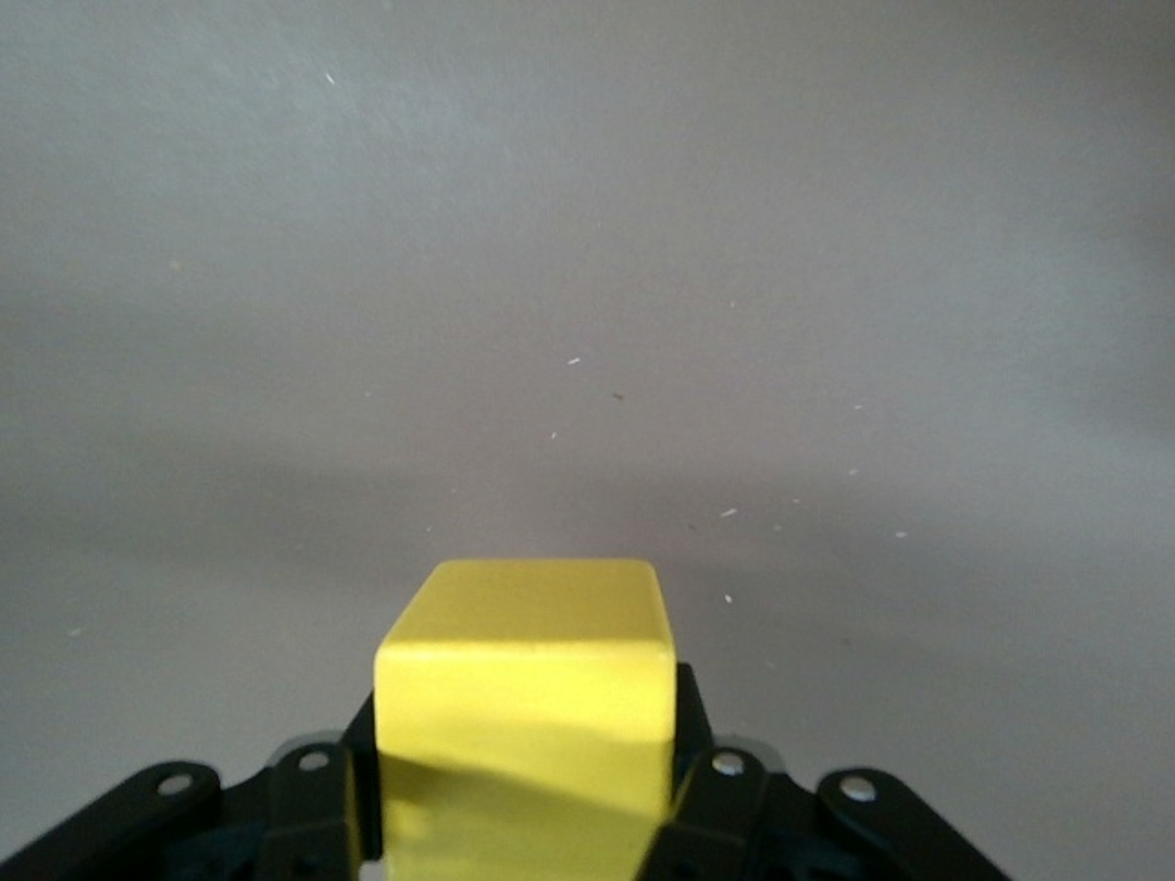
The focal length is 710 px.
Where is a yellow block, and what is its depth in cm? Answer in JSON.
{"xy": [524, 670], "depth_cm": 12.7}
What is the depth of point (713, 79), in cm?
26.5
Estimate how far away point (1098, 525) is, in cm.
29.3
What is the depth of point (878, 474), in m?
0.291
